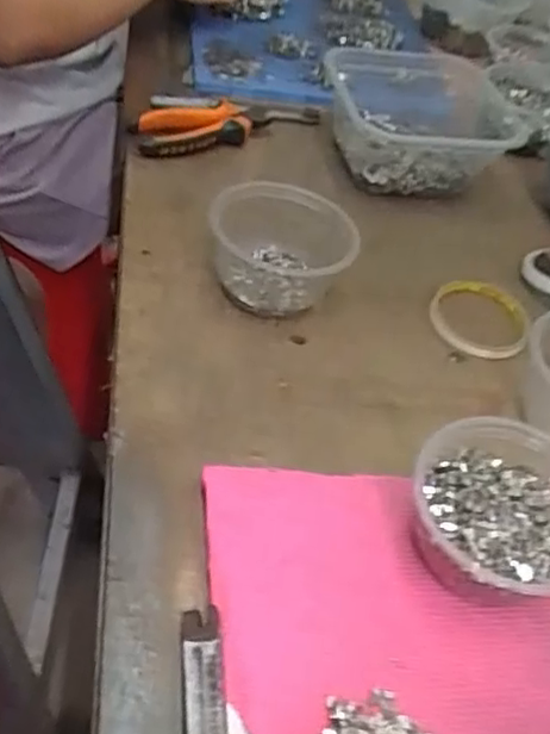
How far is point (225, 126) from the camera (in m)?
0.75
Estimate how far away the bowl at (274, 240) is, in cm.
61.3
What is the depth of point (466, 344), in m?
0.63
